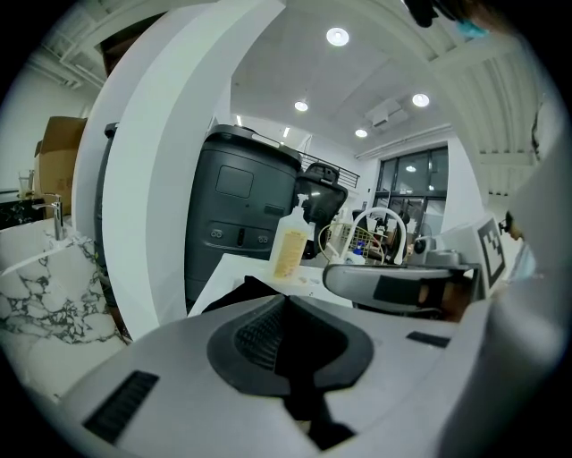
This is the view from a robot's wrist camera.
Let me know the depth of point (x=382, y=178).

207.2 inches.

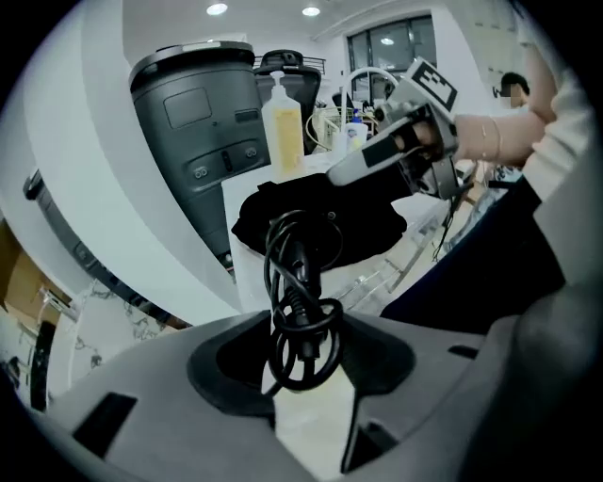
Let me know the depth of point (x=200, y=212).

20.8 inches.

